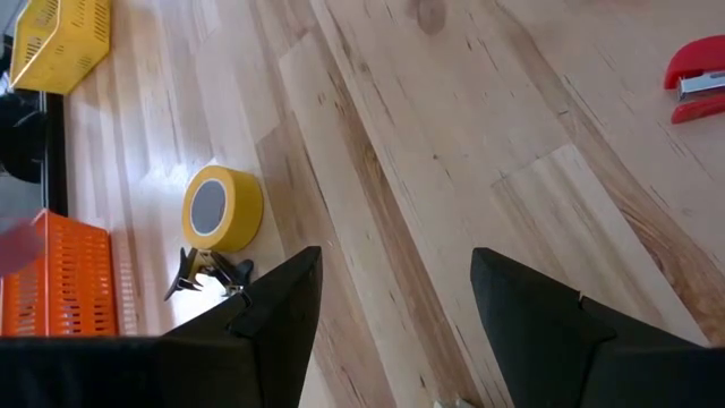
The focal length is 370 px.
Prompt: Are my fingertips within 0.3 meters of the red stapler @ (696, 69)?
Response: Yep.

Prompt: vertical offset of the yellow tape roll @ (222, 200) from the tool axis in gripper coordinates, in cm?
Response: Down 2.6 centimeters.

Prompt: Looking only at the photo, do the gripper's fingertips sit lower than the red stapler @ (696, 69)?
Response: Yep.

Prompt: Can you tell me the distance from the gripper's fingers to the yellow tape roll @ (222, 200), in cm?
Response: 18.2 centimeters.

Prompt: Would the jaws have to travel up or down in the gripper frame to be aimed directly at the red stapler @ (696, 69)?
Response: Up.

